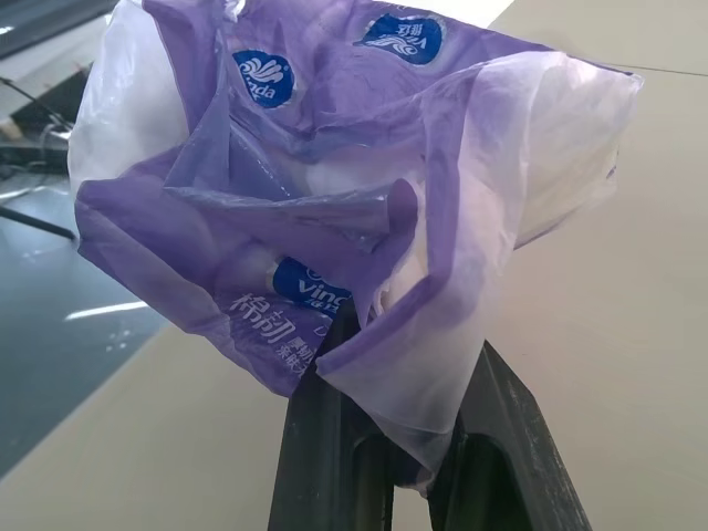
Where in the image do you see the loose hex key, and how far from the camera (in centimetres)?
I can't find the loose hex key in this picture.
If I'm looking through this camera, how far away is the spot at (x=510, y=110)?
approx. 6.2 centimetres
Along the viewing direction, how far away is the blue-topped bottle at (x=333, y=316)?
I can't spot any blue-topped bottle.
Camera-to-spot at (x=253, y=340) range?
approx. 9.8 centimetres
depth of the purple bag at (x=331, y=188)
approx. 8.8 centimetres
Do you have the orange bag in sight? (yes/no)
no
